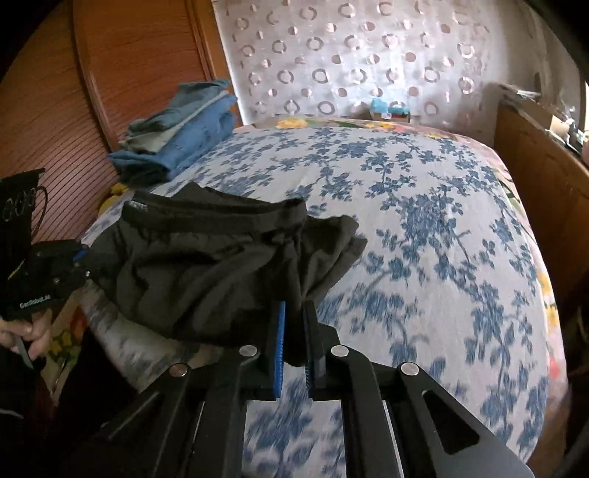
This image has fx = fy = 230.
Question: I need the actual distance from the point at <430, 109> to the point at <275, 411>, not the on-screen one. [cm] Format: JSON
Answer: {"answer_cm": 205.8}

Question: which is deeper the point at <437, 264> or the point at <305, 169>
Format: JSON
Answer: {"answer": "point at <305, 169>"}

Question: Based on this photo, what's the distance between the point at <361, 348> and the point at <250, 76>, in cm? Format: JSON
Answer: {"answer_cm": 232.6}

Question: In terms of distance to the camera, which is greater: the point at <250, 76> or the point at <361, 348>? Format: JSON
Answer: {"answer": "point at <250, 76>"}

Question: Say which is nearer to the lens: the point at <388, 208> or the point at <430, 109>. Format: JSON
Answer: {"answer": "point at <388, 208>"}

